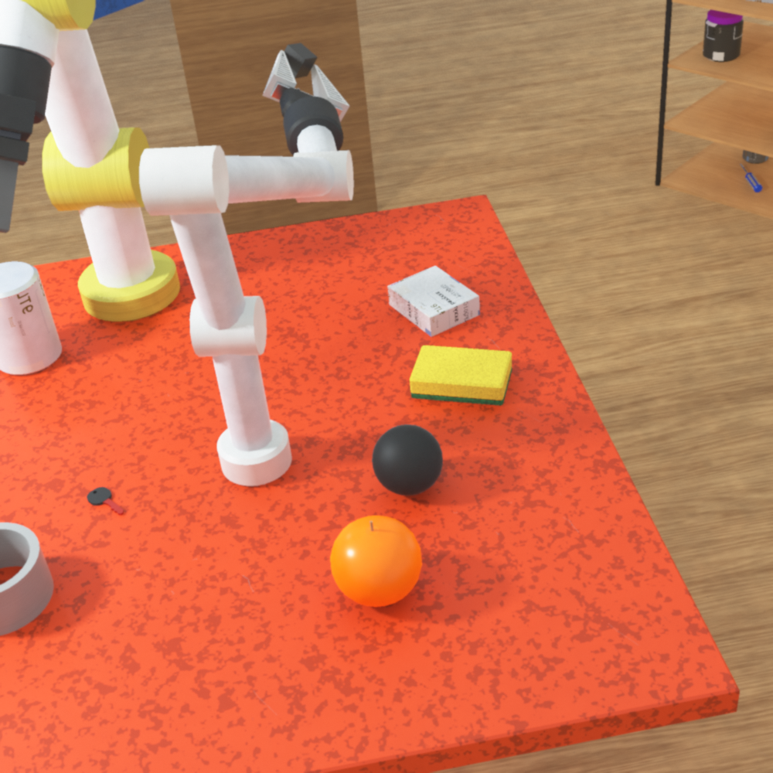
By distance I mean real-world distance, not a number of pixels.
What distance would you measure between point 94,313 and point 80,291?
31 millimetres

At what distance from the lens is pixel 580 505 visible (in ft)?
3.462

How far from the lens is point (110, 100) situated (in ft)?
11.475

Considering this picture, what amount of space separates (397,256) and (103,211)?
363mm

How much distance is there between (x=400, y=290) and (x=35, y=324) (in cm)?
41.0

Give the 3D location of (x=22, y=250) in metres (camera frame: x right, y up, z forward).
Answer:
(-0.886, 0.331, 2.797)

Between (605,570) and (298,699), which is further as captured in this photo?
(605,570)

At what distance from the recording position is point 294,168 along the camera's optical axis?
3.579 feet

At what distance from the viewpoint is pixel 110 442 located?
3.901 feet

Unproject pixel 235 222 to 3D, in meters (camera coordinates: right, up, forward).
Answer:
(-0.362, 0.393, 2.749)

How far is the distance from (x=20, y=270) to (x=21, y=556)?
368 mm

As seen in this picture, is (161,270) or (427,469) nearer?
(427,469)

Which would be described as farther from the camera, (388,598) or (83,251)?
(83,251)

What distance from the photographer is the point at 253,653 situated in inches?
37.42

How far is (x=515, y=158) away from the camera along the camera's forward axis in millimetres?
2959

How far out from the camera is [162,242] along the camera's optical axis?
277.0 centimetres

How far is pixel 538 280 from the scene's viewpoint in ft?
8.171

